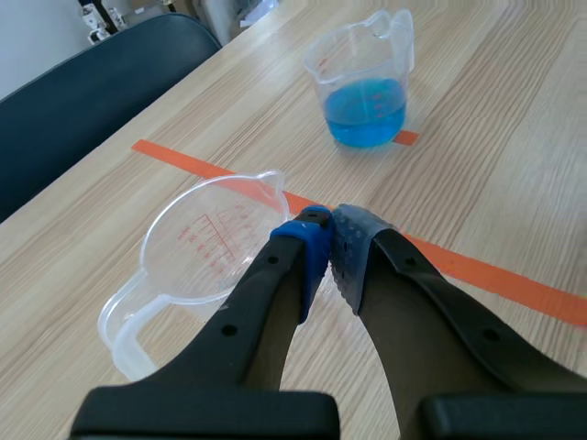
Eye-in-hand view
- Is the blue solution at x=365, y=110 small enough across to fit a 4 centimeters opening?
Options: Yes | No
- No
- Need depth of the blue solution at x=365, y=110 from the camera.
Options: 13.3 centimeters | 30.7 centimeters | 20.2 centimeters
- 30.7 centimeters
